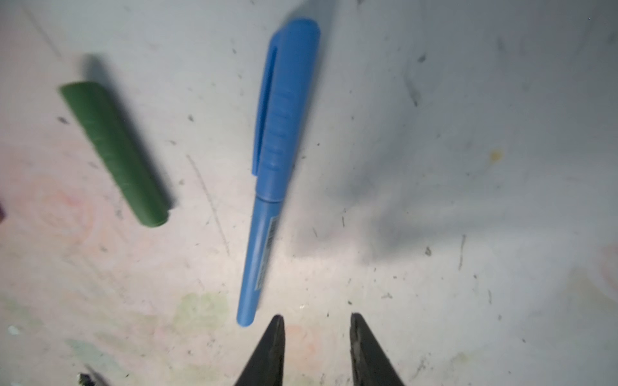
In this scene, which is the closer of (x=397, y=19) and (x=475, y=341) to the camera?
(x=397, y=19)

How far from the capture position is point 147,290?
0.135 meters

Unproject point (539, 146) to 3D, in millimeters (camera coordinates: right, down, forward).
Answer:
(84, -20, 81)

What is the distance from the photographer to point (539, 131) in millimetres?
79

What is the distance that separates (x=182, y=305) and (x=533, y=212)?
19.0cm

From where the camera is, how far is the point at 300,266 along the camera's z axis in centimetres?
11.5

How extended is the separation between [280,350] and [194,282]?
74 mm

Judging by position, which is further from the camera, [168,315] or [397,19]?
[168,315]

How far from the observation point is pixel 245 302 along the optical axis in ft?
0.387

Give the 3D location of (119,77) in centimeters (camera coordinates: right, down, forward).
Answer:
(-7.8, -4.7, 8.7)

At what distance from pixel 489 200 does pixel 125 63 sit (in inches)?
6.11

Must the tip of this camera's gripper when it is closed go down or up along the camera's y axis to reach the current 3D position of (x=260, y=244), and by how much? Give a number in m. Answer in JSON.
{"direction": "up", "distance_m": 0.032}

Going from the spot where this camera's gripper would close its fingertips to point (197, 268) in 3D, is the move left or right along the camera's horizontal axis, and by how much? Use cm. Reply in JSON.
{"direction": "left", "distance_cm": 6.5}

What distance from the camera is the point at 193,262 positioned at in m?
0.122

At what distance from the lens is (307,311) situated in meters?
0.127

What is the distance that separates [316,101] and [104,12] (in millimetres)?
82

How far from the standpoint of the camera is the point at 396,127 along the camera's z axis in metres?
0.084

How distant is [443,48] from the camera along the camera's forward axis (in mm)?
73

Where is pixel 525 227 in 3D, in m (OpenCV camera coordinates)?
(0.091, 0.010, 0.094)

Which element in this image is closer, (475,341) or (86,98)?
(86,98)

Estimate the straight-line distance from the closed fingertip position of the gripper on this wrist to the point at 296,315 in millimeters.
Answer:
38

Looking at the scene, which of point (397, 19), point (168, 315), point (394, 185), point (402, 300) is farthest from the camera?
point (168, 315)

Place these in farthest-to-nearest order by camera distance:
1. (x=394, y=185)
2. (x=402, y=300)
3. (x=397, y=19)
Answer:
(x=402, y=300) > (x=394, y=185) > (x=397, y=19)

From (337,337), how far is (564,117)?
0.463 ft

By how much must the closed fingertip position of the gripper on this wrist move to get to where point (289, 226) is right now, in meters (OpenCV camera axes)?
(-0.011, -0.039, 0.012)

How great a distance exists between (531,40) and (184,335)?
0.728 ft

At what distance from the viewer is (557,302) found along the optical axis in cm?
10.7
